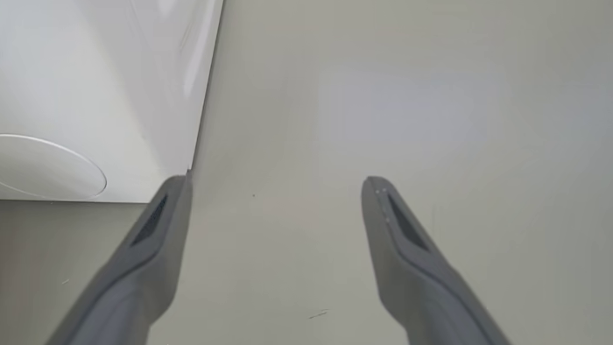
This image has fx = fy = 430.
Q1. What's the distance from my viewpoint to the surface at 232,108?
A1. 18.7 inches

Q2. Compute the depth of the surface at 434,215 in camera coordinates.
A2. 16.4 inches

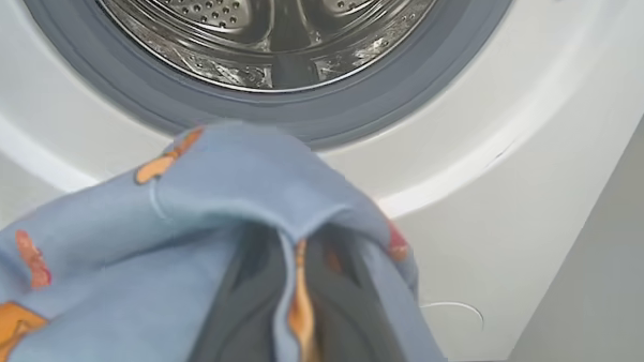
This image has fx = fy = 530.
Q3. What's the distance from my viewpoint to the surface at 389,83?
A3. 14.9 inches

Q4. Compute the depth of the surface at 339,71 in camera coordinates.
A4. 15.7 inches

